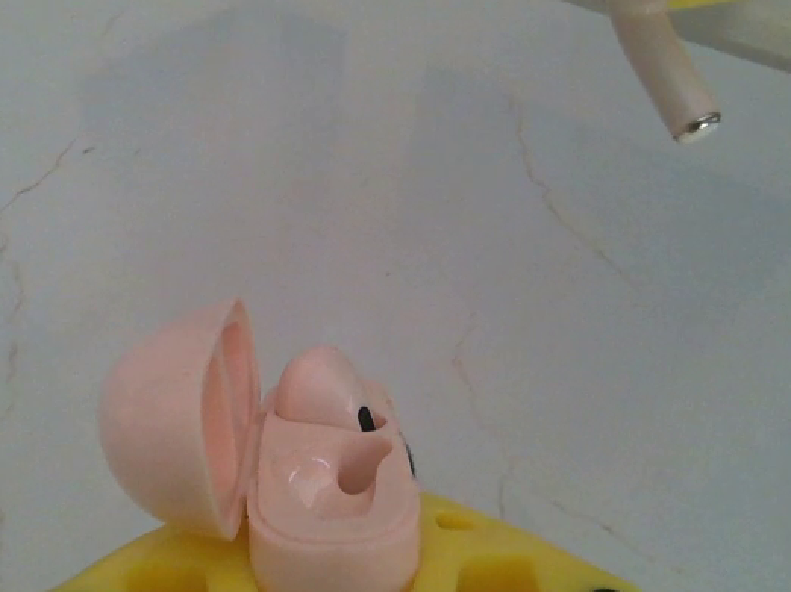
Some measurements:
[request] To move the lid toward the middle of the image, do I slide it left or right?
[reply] right
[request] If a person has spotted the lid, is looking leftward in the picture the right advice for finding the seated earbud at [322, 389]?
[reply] no
